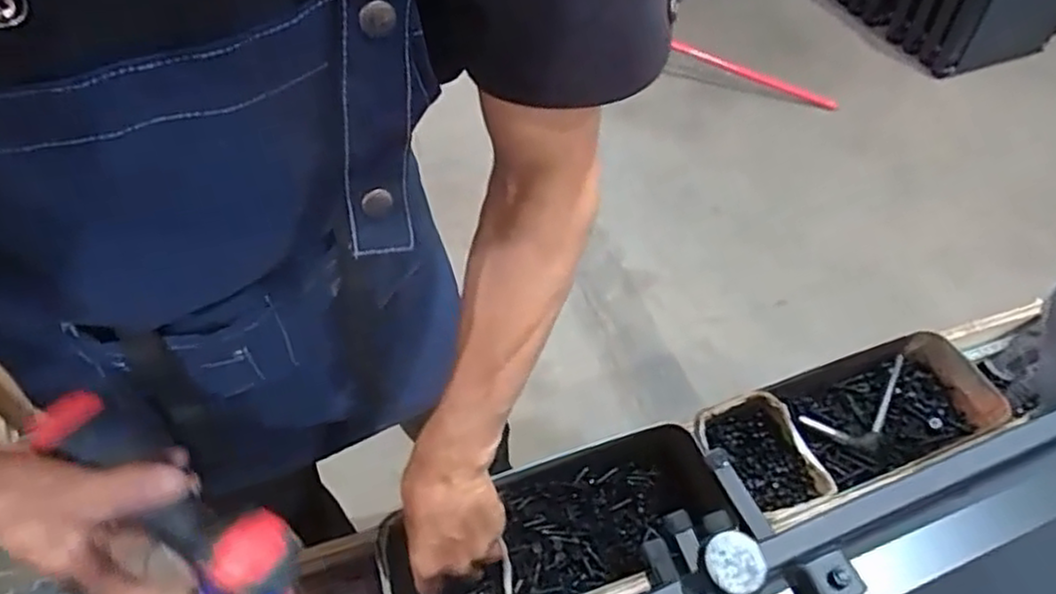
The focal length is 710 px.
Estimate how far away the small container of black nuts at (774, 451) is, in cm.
70.0
